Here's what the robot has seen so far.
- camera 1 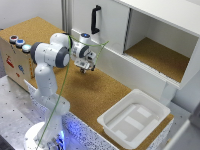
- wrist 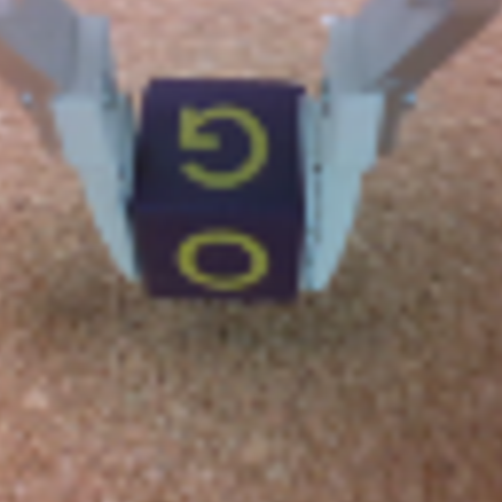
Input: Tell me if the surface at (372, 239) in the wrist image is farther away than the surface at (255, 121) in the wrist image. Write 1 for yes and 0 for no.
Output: 1
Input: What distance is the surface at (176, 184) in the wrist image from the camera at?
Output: 17.1 cm
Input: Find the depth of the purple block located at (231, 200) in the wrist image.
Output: 16.9 cm
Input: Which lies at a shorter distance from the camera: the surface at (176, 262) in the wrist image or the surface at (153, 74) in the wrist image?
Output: the surface at (176, 262) in the wrist image
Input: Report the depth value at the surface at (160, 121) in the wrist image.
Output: 17.8 cm
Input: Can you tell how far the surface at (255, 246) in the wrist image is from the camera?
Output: 17.8 cm
